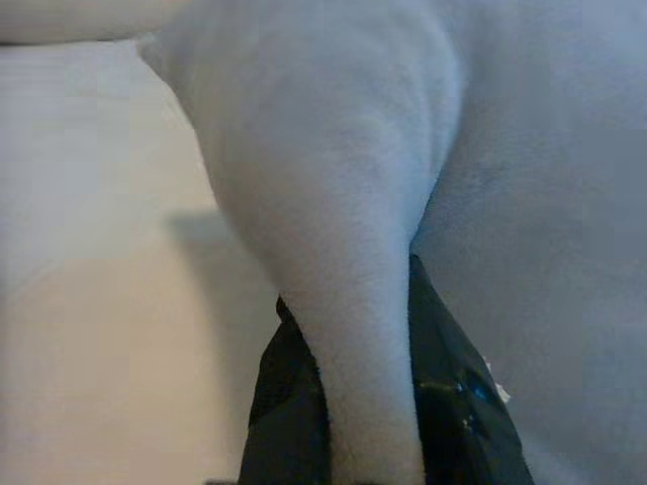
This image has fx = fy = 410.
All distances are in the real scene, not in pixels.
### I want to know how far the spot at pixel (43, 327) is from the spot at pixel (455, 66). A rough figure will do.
338 millimetres

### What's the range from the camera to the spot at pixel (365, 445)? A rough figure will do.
57 millimetres

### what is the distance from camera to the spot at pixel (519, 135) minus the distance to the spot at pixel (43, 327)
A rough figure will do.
-208 millimetres

